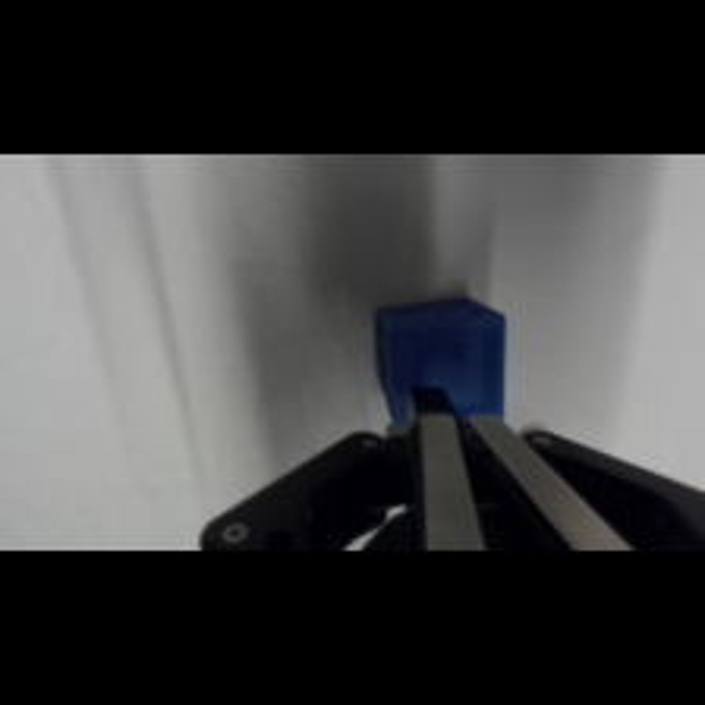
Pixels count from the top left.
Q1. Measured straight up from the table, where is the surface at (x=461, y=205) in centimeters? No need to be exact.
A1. Roughly 0 centimeters

